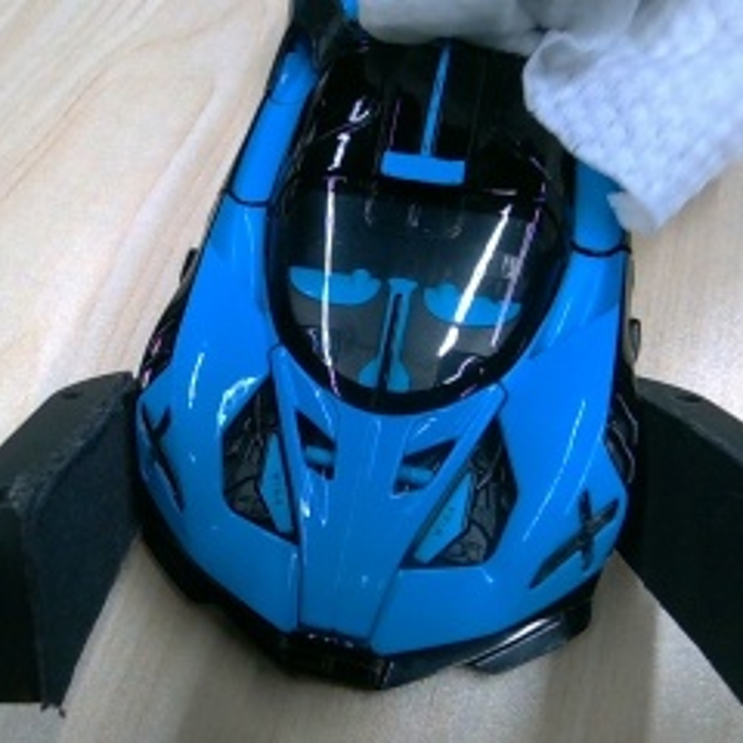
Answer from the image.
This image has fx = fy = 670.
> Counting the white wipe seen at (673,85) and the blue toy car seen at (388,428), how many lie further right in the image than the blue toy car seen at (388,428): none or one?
one
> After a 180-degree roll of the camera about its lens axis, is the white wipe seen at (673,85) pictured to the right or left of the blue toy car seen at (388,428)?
left
